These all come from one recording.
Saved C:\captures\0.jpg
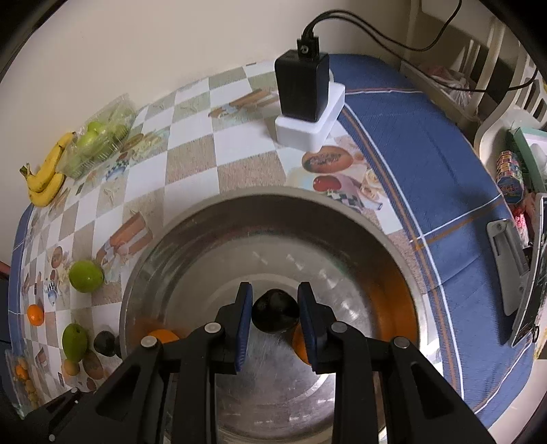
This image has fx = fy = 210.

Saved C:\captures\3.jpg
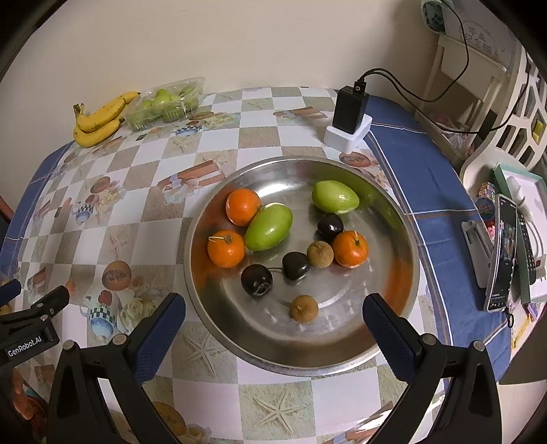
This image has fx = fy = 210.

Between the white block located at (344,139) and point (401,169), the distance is 108 millimetres.
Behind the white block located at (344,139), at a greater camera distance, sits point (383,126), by 70 millimetres.
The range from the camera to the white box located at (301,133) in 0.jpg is 184 millimetres.
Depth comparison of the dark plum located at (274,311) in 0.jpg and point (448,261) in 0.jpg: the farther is point (448,261) in 0.jpg.
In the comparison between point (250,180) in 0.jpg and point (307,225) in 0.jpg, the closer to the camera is point (307,225) in 0.jpg.
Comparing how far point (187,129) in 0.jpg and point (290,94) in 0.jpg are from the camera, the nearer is point (290,94) in 0.jpg.
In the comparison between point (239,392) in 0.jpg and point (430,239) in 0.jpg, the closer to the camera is point (239,392) in 0.jpg.
